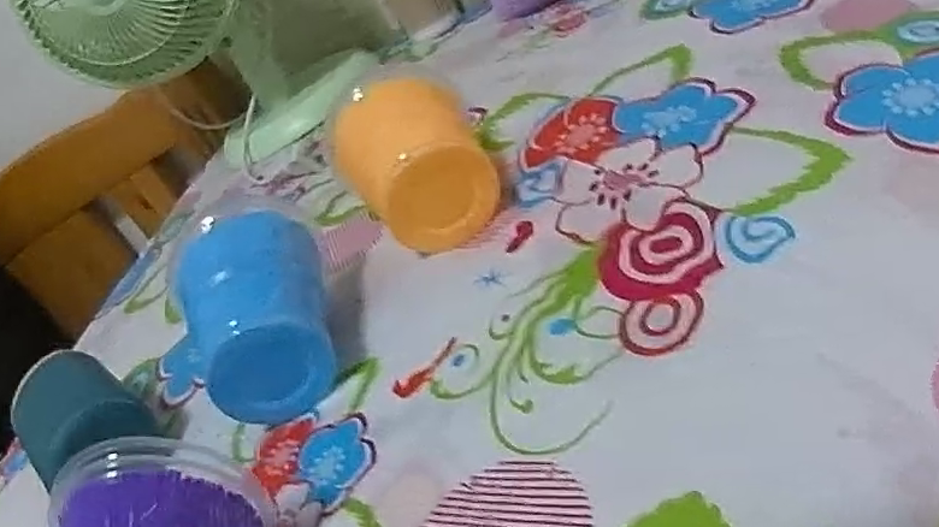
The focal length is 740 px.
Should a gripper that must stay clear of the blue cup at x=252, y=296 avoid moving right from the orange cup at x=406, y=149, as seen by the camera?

no

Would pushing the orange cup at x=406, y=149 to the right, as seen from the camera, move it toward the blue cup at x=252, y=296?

no

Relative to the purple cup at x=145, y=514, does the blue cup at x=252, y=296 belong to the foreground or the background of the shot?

the background

